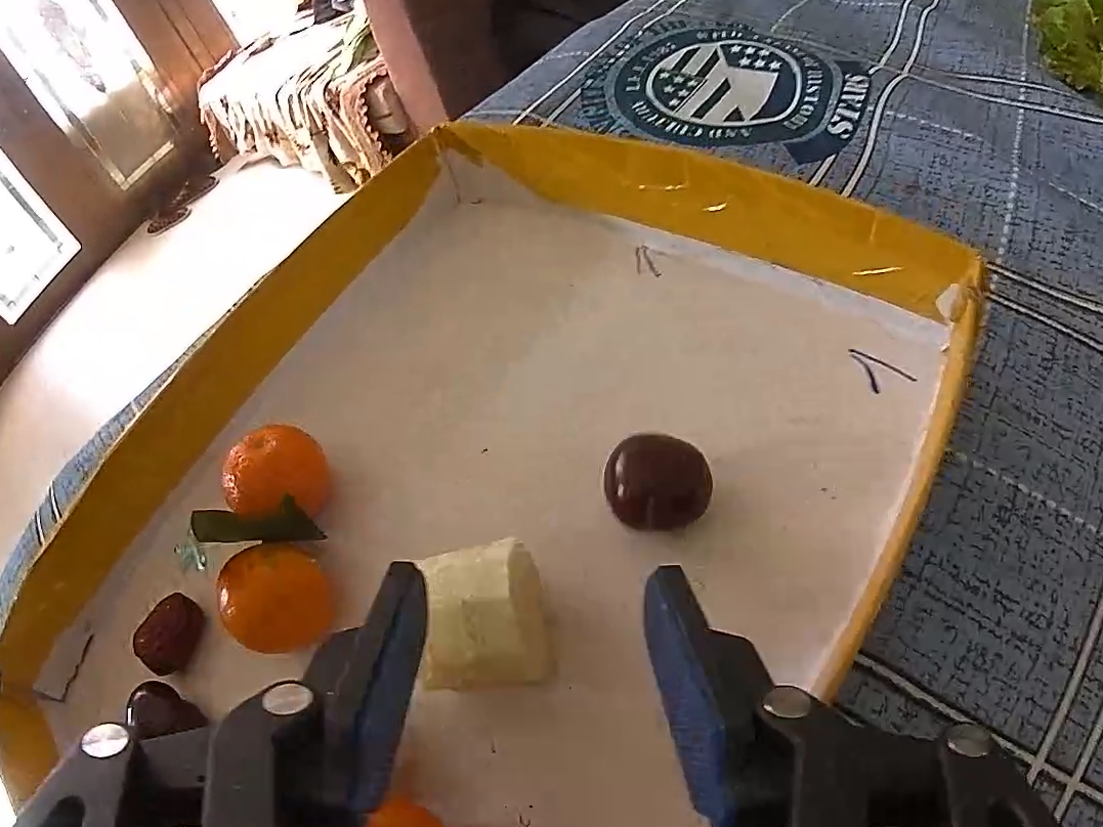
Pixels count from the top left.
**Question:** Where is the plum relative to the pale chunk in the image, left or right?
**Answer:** right

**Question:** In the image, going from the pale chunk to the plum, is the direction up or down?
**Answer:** up

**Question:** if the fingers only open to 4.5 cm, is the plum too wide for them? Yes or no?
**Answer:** no

